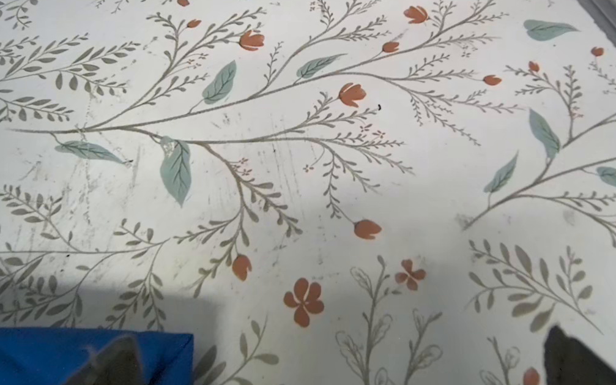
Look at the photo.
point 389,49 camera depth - 0.24 meters
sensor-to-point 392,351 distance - 0.17 meters
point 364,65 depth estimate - 0.23 meters
